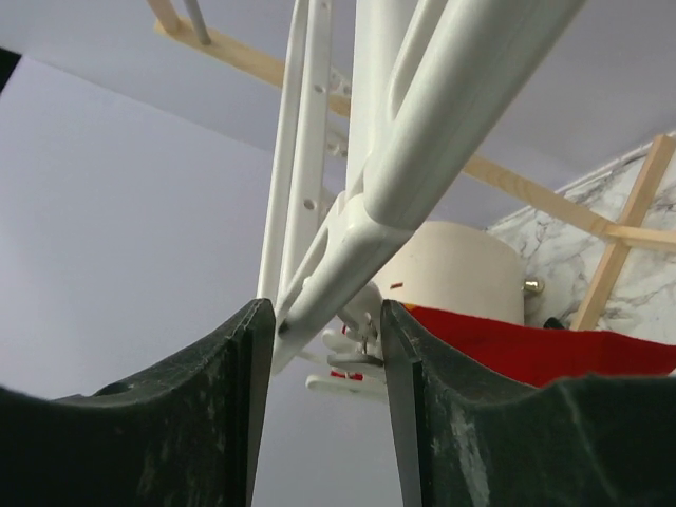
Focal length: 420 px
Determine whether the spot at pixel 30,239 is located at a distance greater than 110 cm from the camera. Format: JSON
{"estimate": false}

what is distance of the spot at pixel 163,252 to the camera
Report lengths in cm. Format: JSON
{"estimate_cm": 71.1}

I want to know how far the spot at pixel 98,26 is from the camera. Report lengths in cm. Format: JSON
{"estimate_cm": 59.5}

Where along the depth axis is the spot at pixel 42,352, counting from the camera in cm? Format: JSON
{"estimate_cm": 62.5}

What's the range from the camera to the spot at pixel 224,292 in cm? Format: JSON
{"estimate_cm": 72.6}

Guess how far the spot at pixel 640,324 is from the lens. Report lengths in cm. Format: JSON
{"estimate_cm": 47.7}

